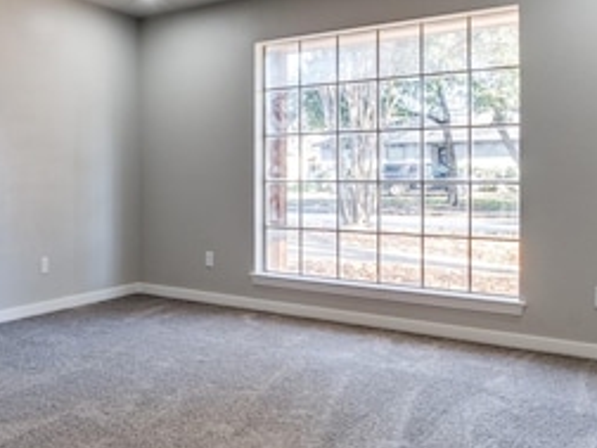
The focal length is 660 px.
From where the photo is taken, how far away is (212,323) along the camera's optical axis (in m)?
4.91

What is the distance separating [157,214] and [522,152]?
3.00 meters

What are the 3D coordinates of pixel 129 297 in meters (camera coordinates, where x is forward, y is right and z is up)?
(5.75, -1.53, -0.65)

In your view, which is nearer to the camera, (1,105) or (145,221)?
(1,105)

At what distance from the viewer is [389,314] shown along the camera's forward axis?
16.5ft

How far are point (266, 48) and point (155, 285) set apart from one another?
92.0 inches

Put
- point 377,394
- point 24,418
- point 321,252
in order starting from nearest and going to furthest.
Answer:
point 24,418, point 377,394, point 321,252

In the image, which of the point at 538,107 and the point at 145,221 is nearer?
the point at 538,107

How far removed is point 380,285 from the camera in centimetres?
507

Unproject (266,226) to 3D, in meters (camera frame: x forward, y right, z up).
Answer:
(5.56, -0.31, -0.01)

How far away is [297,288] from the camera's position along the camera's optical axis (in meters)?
5.34

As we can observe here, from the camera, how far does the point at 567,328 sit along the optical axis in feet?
15.0

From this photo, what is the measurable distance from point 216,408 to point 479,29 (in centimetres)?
312

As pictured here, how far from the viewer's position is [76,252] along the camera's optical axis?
17.4 feet

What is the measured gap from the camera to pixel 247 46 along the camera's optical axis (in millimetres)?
5406

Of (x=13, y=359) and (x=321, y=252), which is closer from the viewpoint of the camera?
(x=13, y=359)

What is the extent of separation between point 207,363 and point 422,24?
279cm

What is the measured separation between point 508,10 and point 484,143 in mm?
870

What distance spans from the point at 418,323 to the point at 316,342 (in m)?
0.81

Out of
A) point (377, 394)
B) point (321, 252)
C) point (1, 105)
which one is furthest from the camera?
point (321, 252)

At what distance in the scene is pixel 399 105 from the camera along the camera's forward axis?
5021mm

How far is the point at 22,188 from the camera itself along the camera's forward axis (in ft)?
15.6

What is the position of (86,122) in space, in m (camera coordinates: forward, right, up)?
(5.32, -1.81, 0.87)
